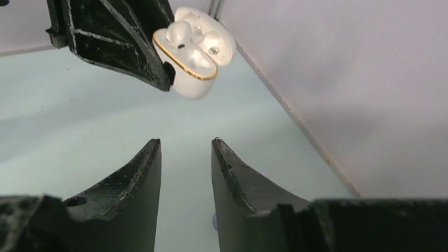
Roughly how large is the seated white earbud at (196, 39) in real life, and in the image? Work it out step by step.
Actual size ≈ 4.2 cm
Edge pixels: (175, 71), (212, 18)
Size in the image = √((212 − 175)² + (71 − 18)²) = 65 px
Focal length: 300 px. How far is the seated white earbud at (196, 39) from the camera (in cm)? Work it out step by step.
Depth = focal length × actual size ÷ size in the image = 300 × 4.2 ÷ 65 = 19.4 cm
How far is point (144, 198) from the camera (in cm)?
8.3
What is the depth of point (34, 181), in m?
0.52
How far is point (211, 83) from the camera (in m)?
0.20
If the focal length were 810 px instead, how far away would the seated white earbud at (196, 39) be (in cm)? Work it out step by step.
Depth = focal length × actual size ÷ size in the image = 810 × 4.2 ÷ 65 = 52.3 cm
